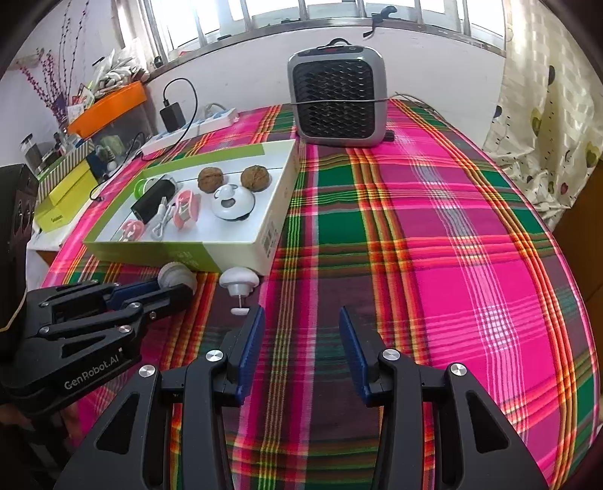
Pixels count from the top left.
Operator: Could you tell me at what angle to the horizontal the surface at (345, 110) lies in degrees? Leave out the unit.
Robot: 84
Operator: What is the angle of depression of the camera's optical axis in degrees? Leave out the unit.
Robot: 48
